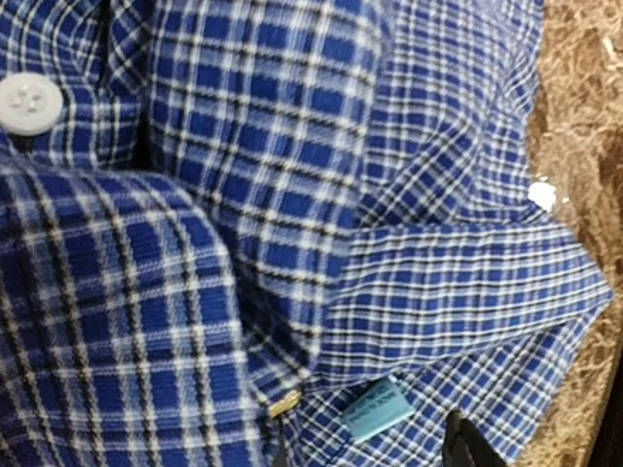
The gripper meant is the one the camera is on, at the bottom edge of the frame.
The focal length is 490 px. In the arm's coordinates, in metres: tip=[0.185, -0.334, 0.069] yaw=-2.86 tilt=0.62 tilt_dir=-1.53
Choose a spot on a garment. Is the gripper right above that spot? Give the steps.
Garment: at (271, 203)
Going straight down, the gripper lands at: (328, 396)
Error right in the image ≈ -0.018 m
Error up in the image ≈ 0.047 m
Image right, in the arm's axes = (cos(yaw), sin(yaw)) = (cos(-2.86), sin(-2.86)) = (-0.961, -0.278)
Image up, in the arm's axes = (-sin(yaw), cos(yaw)) = (0.278, -0.961)
Move = error right × image right + error up × image up = -0.018 × (-0.961, -0.278) + 0.047 × (0.278, -0.961) = (0.030, -0.040) m
New position = tip + move = (0.185, -0.334) + (0.030, -0.040) = (0.215, -0.374) m
Length of the move = √(0.030² + (-0.040)²) = 0.050 m
Lined up (within 0.02 m)? 0.050 ≥ 0.02, so no
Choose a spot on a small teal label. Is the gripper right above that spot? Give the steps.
Small teal label: at (381, 408)
Going straight down, the gripper lands at: (328, 396)
Error right in the image ≈ 0.015 m
Error up in the image ≈ -0.003 m
Image right, in the arm's axes = (cos(yaw), sin(yaw)) = (cos(-2.86), sin(-2.86)) = (-0.961, -0.278)
Image up, in the arm's axes = (-sin(yaw), cos(yaw)) = (0.278, -0.961)
Move = error right × image right + error up × image up = 0.015 × (-0.961, -0.278) + (-0.003) × (0.278, -0.961) = (-0.015, -0.001) m
New position = tip + move = (0.185, -0.334) + (-0.015, -0.001) = (0.170, -0.335) m
Length of the move = √((-0.015)² + (-0.001)²) = 0.015 m
Lined up (within 0.02 m)? 0.015 < 0.02, so yes
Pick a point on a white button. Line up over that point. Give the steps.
White button: at (26, 104)
Going straight down, the gripper lands at: (328, 396)
Error right in the image ≈ -0.059 m
Error up in the image ≈ 0.063 m
Image right, in the arm's axes = (cos(yaw), sin(yaw)) = (cos(-2.86), sin(-2.86)) = (-0.961, -0.278)
Image up, in the arm's axes = (-sin(yaw), cos(yaw)) = (0.278, -0.961)
Move = error right × image right + error up × image up = -0.059 × (-0.961, -0.278) + 0.063 × (0.278, -0.961) = (0.074, -0.044) m
New position = tip + move = (0.185, -0.334) + (0.074, -0.044) = (0.259, -0.378) m
Length of the move = √(0.074² + (-0.044)²) = 0.086 m
Lined up before moving (within 0.02 m)? 0.086 ≥ 0.02, so no
